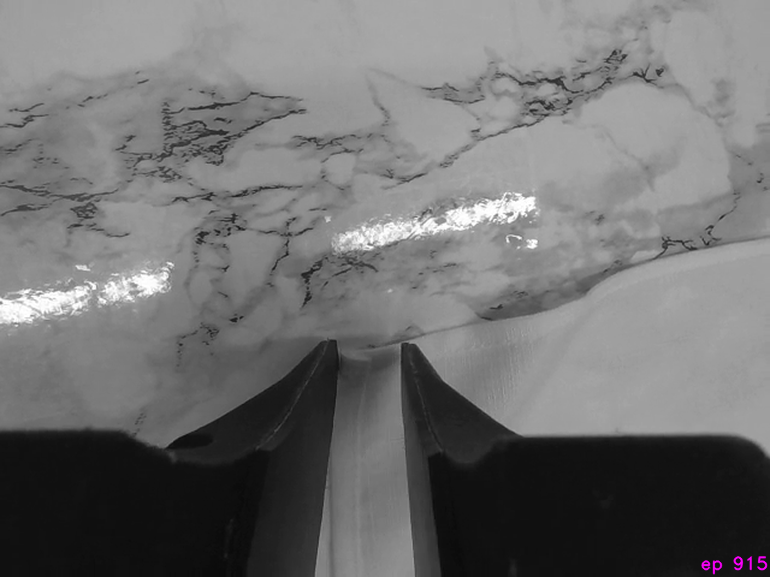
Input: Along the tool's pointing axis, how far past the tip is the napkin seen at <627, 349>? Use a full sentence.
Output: Looking down the gripper's axis, the fingertips are behind the napkin seen at <627, 349> by 25 mm.
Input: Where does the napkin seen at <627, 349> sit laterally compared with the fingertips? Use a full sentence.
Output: The side-to-side move that centers the gripper on the napkin seen at <627, 349> is 105 mm right.
